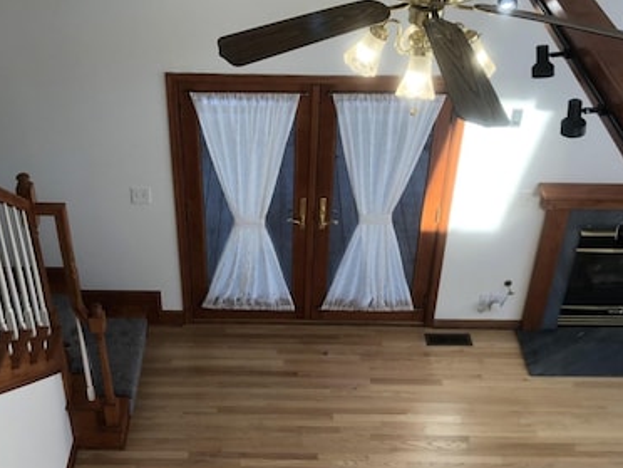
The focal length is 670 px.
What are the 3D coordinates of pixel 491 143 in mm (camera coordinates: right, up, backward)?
(1227, 612, -4714)

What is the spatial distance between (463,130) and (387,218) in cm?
83

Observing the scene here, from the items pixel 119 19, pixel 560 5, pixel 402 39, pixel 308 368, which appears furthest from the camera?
pixel 308 368

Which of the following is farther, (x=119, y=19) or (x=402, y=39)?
(x=119, y=19)

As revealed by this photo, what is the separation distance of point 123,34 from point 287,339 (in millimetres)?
2537

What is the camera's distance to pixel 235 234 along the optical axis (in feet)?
16.5

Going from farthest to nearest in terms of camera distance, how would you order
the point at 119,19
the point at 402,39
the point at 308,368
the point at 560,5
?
the point at 308,368 > the point at 119,19 > the point at 560,5 > the point at 402,39

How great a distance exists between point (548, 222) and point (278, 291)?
2.08m

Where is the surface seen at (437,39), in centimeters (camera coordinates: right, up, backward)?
(29, 45, -162)

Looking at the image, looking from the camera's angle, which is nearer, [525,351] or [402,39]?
[402,39]

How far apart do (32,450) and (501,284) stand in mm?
3588

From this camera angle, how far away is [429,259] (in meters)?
5.20

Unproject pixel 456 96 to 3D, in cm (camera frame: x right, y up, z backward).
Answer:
(32, 31, -155)

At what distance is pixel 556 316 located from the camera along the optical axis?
5.41m

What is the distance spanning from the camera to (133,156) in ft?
15.2

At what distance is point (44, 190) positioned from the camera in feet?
15.4

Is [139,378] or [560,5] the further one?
[139,378]

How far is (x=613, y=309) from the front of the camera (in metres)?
5.42

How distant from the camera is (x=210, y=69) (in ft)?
14.3

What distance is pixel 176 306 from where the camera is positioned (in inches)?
207

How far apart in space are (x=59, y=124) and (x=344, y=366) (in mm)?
2658

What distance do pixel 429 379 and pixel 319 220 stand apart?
1.44 m

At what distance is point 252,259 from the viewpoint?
5133mm
